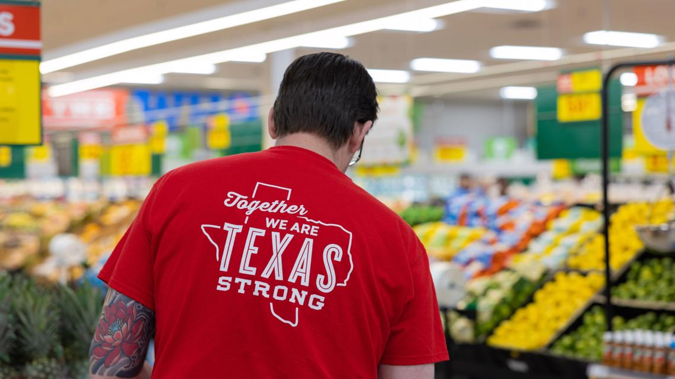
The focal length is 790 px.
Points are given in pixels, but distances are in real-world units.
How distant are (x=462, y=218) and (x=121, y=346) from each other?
6060mm

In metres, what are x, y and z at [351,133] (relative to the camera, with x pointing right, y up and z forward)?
(0.03, 0.11, 1.53)

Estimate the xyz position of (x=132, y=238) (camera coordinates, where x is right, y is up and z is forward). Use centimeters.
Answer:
(-38, -9, 146)

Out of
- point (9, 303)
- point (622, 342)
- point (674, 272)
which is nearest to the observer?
point (9, 303)

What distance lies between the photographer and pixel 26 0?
11.4 feet

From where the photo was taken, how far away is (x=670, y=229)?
383 cm

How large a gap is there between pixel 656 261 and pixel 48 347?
4253mm

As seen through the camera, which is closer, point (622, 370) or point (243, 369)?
point (243, 369)

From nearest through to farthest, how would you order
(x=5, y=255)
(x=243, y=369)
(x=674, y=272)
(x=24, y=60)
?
(x=243, y=369) < (x=24, y=60) < (x=674, y=272) < (x=5, y=255)

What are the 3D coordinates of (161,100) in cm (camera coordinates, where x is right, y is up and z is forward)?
(-346, 176, 1548)

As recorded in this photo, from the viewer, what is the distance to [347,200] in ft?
4.71

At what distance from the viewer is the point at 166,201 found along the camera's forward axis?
1.43 meters

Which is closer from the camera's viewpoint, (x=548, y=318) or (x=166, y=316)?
(x=166, y=316)

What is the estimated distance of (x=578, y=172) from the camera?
1330 cm

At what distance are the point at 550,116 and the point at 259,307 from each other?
6681mm

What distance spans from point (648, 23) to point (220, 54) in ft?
23.4

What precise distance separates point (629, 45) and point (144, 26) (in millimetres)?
8335

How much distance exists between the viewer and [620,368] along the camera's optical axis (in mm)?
4234

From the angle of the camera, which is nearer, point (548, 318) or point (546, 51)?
point (548, 318)

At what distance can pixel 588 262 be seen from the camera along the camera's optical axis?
19.5ft

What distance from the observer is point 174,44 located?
10414 millimetres

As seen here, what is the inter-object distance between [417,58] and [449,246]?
7997mm

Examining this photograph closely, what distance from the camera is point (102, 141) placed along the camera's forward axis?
43.4 ft
